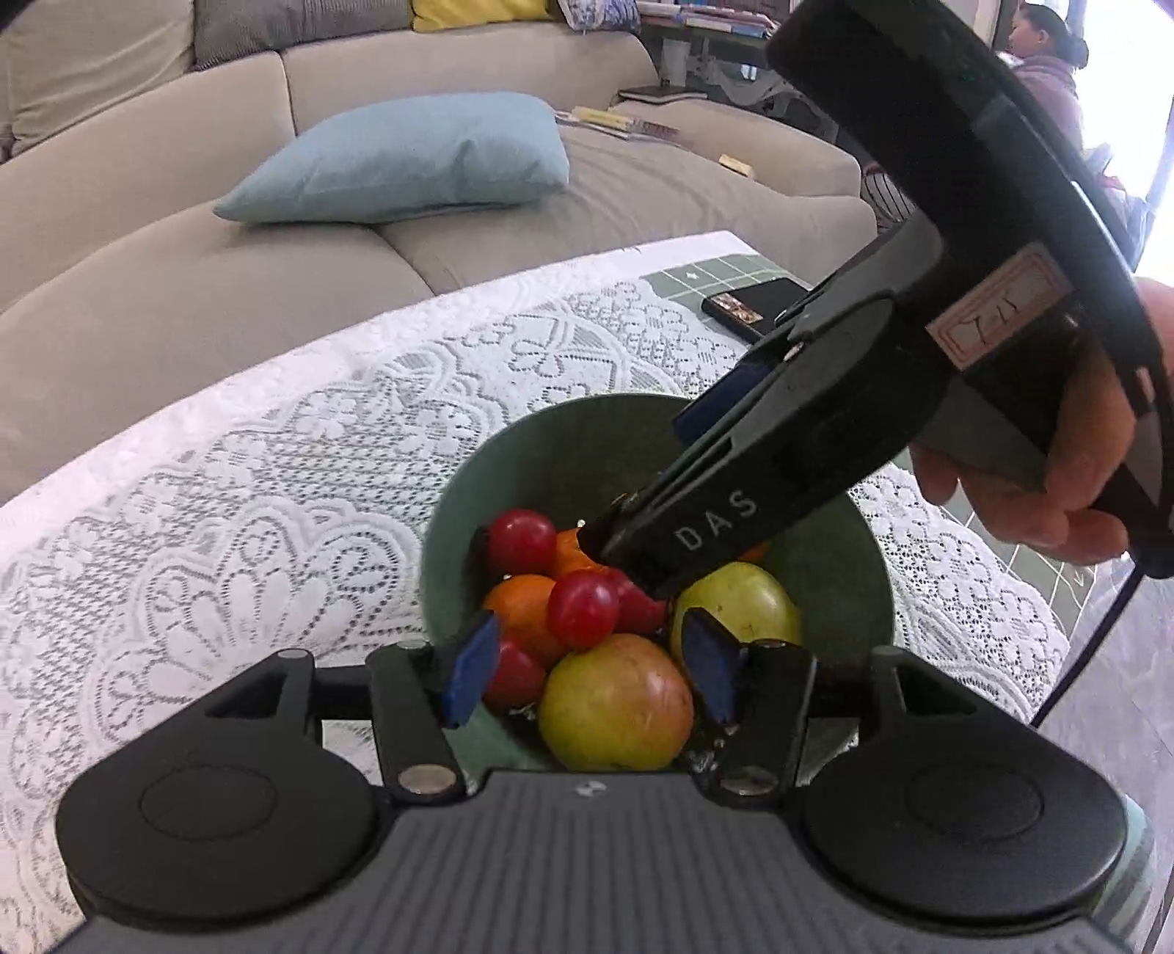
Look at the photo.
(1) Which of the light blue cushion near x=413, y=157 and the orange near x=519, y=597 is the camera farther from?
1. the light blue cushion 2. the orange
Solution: 1.
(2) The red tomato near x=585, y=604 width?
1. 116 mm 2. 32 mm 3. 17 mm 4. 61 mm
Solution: 2.
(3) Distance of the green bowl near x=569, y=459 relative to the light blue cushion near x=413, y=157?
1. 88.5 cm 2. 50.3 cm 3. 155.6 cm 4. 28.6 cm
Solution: 2.
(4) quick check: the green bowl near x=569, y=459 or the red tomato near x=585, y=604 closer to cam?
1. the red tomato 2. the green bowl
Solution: 1.
